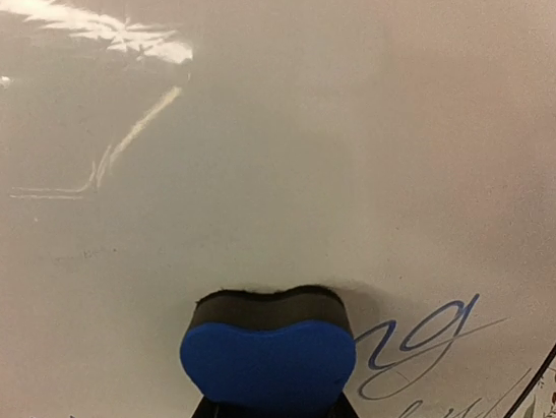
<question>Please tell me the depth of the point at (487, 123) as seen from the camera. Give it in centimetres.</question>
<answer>6.8 centimetres</answer>
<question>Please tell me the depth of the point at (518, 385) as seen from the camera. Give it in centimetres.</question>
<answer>12.5 centimetres</answer>
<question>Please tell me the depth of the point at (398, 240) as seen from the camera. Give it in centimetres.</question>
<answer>8.0 centimetres</answer>
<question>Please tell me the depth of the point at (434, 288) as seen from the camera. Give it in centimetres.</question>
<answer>8.9 centimetres</answer>
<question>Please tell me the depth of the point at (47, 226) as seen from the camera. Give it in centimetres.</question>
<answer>7.2 centimetres</answer>
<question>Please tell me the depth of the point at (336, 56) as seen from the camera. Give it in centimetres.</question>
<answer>6.1 centimetres</answer>
